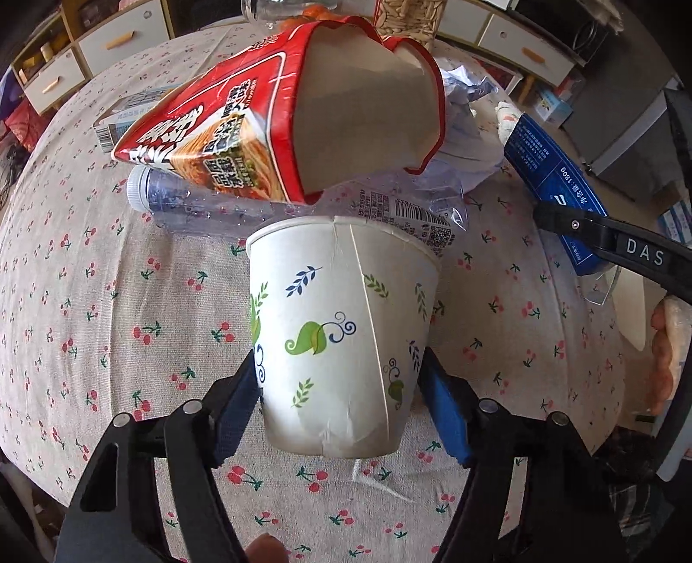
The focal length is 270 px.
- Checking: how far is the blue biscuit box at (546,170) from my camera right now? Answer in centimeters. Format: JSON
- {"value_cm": 12}
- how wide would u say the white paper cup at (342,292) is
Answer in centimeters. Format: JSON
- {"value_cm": 6}
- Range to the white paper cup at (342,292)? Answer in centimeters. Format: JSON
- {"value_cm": 8}
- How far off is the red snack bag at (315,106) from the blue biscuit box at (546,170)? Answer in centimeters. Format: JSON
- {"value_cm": 16}
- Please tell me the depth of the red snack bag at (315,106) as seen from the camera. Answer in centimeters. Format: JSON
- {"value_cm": 5}
